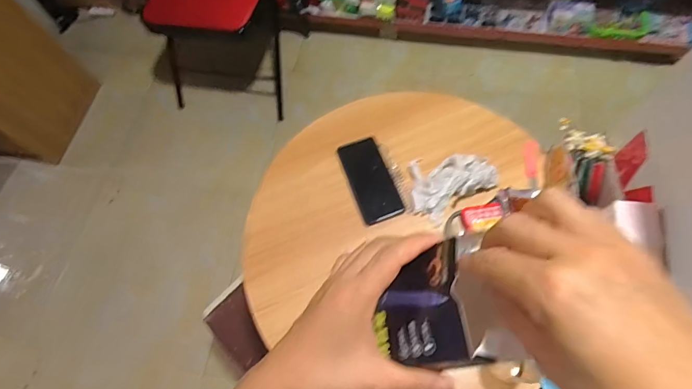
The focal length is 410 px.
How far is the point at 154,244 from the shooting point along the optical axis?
152.7 cm

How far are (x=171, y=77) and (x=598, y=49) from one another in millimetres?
1661

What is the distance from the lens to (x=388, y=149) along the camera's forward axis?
75.8cm

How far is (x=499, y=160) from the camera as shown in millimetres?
725

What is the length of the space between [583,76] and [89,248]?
6.274 ft

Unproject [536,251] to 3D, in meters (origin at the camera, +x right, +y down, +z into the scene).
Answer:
(0.096, 0.029, 0.201)

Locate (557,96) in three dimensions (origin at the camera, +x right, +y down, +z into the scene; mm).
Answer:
(844, -392, 1557)

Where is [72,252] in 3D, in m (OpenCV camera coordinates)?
(-0.914, 0.194, 1.431)

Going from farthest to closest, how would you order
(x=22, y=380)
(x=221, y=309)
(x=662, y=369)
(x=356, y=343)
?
(x=22, y=380) → (x=221, y=309) → (x=356, y=343) → (x=662, y=369)

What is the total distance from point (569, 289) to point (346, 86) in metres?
1.602

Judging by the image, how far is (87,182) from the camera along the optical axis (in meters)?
1.454

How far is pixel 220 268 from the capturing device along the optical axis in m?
1.455

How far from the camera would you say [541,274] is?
186 mm

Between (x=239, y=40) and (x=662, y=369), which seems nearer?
(x=662, y=369)

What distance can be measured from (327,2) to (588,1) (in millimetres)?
1007

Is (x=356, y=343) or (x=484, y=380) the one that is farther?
(x=484, y=380)

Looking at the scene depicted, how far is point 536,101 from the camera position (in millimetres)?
1598

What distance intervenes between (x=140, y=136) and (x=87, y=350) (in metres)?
0.712

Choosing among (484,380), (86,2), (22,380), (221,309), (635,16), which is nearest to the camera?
(484,380)

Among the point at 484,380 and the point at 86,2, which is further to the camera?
the point at 86,2

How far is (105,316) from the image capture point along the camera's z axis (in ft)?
4.591

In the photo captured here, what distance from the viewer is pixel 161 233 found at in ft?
5.030

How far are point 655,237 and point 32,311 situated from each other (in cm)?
170.2
